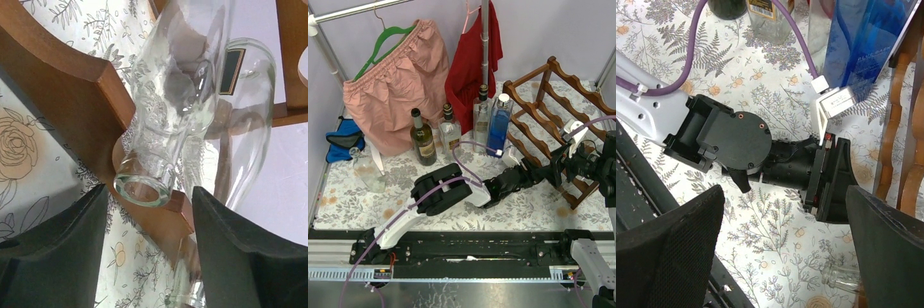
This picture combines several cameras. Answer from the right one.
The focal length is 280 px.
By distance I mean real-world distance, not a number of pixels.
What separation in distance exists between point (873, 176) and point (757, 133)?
8.94 inches

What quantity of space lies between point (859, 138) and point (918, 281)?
0.386 metres

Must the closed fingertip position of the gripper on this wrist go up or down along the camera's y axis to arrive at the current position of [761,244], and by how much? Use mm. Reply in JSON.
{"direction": "down", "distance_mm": 110}

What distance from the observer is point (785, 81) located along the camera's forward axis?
47.1cm

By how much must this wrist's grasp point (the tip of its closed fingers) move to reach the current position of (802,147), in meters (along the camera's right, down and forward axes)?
(0.031, -0.028, 0.187)

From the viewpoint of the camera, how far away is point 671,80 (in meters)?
0.489

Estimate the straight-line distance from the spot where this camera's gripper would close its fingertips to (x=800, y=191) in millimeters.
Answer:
212

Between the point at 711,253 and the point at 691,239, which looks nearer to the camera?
the point at 691,239

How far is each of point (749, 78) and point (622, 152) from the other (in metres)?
0.246

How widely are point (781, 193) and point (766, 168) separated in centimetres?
10.3

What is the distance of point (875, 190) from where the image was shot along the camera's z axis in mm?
384

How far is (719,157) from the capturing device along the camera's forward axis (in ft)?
0.927

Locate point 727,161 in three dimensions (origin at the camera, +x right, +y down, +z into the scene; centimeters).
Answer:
(-4.2, 0.7, 28.0)

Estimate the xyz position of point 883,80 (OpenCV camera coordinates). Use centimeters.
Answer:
(19.1, -12.3, 45.7)

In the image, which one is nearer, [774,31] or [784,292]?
[784,292]

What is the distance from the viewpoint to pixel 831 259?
388mm

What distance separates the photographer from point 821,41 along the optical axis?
40.6 centimetres

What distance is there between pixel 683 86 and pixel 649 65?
79mm

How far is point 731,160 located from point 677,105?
8.3 centimetres

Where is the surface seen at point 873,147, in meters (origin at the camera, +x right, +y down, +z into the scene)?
(0.162, -0.011, 0.428)

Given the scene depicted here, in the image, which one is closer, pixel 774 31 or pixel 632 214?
pixel 632 214

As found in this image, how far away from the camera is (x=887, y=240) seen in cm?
8.7

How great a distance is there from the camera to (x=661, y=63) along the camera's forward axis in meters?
0.501

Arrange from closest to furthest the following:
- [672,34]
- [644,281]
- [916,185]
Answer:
[644,281], [916,185], [672,34]

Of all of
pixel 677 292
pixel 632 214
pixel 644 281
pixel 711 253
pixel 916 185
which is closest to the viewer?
pixel 644 281

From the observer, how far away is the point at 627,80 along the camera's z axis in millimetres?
258

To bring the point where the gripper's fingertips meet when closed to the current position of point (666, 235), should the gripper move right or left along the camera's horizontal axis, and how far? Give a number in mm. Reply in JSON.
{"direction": "left", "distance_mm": 39}
